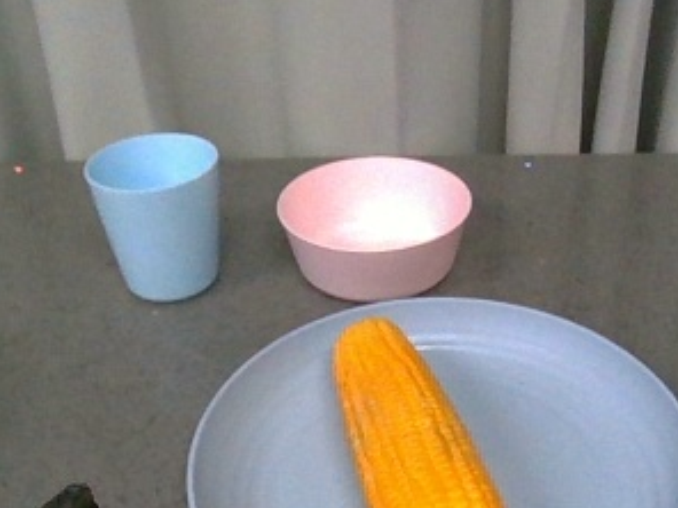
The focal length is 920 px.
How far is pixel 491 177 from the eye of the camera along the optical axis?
2.309ft

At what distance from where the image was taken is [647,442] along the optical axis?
411 millimetres

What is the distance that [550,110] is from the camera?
0.707 metres

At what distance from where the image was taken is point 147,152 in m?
0.589

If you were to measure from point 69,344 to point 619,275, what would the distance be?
33.8 centimetres

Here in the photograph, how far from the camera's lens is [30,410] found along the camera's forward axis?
0.484 meters

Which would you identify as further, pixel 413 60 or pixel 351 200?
pixel 413 60

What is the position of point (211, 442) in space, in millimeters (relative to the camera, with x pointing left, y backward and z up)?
(57, -416, -86)

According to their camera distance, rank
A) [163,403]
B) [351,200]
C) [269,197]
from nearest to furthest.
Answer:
[163,403] → [351,200] → [269,197]

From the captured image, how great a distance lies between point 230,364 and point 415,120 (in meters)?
0.299

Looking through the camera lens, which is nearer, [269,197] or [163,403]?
[163,403]

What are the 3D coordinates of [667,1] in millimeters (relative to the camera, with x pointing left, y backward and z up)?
(-248, -681, 191)

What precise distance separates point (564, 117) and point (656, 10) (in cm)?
10.4

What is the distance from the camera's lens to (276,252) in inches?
24.29

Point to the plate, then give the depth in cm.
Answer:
(582, 483), 40.4 cm

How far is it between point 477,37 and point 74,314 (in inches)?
14.27

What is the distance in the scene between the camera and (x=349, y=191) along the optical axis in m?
0.621

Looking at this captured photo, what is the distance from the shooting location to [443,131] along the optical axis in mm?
738

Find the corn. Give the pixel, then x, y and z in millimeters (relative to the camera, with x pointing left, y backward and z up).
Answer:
(420, 454), at (-33, -368, -82)
